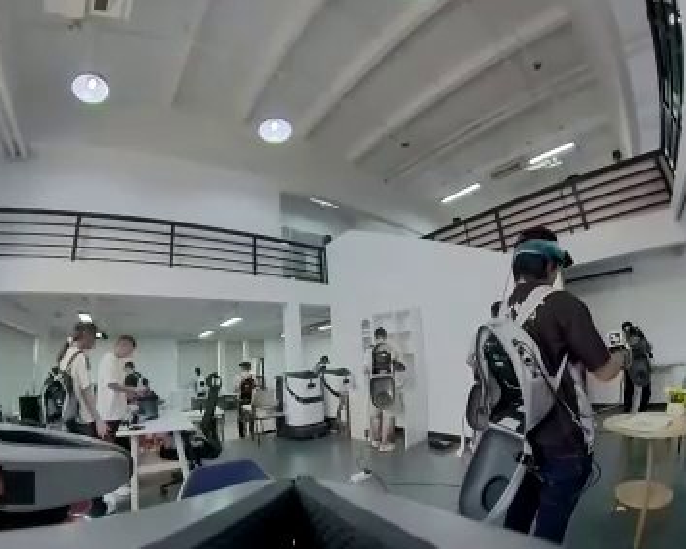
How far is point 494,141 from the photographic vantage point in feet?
21.702

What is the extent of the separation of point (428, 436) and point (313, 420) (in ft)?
5.579

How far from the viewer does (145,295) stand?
12.031ft

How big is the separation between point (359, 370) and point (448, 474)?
2413 millimetres

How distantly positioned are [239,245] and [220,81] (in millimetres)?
3013

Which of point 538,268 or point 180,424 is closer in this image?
point 538,268

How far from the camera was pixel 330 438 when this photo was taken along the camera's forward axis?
3928 mm

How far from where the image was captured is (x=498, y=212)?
5.104m

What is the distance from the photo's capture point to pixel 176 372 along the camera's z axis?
6.770 metres

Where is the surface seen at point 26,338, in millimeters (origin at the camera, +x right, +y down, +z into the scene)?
(-7357, 1108, 4345)

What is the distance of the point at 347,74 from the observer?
507.2 centimetres

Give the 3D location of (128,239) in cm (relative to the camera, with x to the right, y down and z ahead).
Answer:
(-322.8, -66.3, 378.9)

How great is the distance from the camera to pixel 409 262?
4.400 metres

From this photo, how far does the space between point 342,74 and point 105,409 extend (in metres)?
6.229

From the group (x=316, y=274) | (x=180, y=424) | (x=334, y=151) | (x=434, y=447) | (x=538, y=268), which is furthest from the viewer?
(x=334, y=151)

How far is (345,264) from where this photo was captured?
5386 millimetres

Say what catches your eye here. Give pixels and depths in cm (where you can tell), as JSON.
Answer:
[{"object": "backpack", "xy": [536, 370], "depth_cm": 92.6}, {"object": "small round table", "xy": [652, 424]}]

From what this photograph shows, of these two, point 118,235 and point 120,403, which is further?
point 118,235
